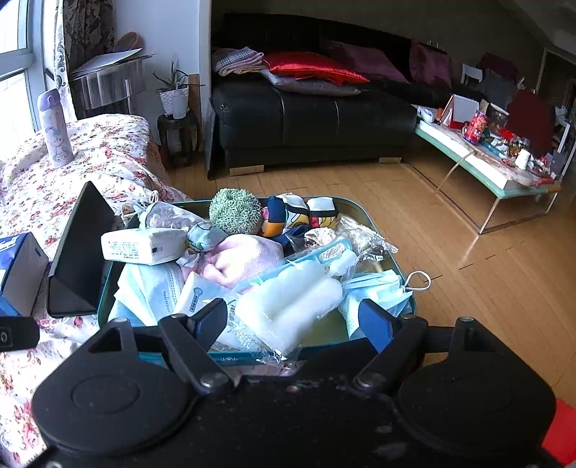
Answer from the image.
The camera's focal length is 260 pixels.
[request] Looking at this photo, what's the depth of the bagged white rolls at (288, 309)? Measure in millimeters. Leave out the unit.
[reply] 192
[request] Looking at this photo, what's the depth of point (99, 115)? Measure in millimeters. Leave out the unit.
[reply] 642
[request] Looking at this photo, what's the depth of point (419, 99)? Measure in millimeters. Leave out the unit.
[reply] 1741
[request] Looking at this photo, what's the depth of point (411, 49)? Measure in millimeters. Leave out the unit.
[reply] 2047
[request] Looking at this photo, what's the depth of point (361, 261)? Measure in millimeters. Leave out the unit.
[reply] 257
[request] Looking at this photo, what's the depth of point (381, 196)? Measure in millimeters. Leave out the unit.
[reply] 1098
